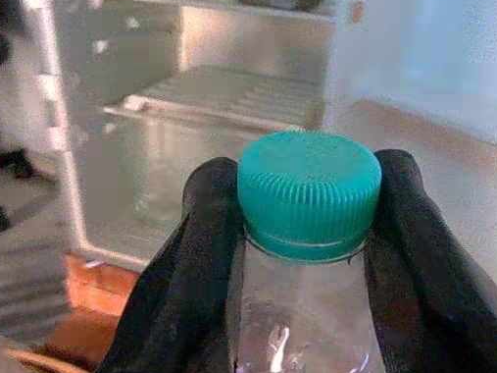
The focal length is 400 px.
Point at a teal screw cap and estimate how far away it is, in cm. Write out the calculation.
Pixel: (310, 197)
Edges: (237, 197), (377, 197)
Apparent size = 377 - 237 = 140 px
True size ≈ 2.7 cm
Distance from the camera = focal length * true size / apparent size = 400 * 2.7 / 140 = 7.7 cm
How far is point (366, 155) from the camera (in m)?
0.08
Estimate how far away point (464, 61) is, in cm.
27.9
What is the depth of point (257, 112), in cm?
60.7
